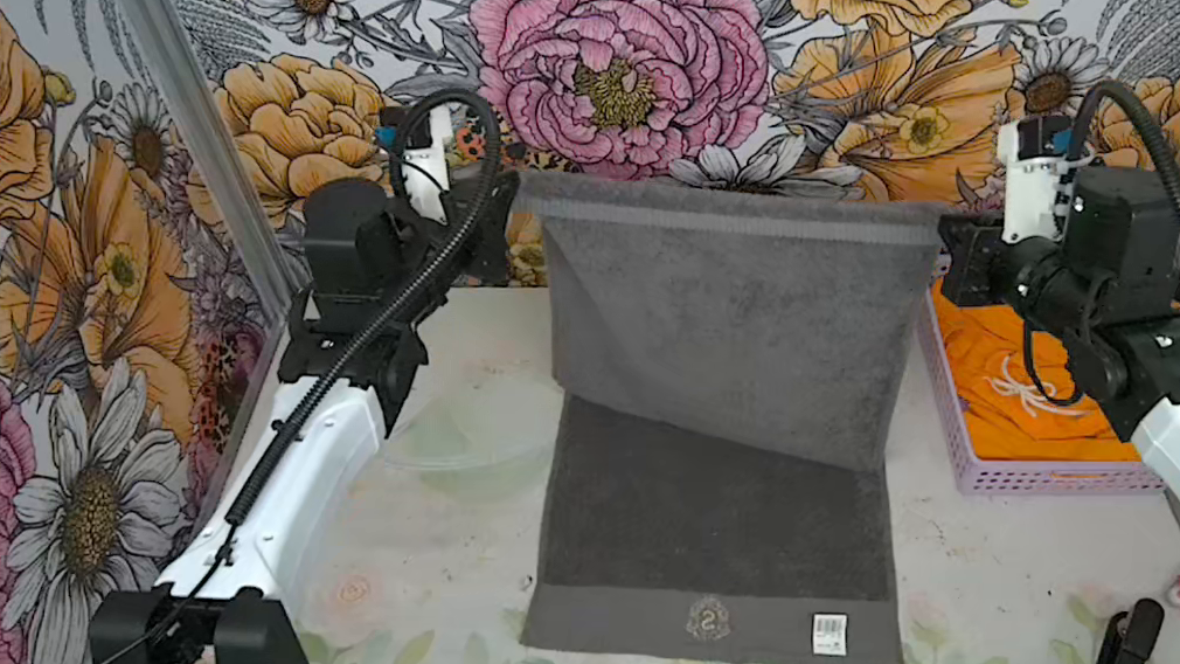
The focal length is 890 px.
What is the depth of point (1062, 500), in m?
1.023
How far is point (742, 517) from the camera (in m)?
1.025
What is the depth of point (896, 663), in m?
0.895
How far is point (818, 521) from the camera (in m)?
1.006
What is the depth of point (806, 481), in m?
1.028
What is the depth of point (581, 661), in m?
0.902
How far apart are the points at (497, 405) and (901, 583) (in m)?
0.531
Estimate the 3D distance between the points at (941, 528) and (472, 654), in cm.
53.3
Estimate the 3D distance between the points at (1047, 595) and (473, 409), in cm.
70.2
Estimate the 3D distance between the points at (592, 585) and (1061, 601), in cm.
50.5
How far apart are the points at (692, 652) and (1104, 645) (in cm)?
42.6
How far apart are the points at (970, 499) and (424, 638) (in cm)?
62.7
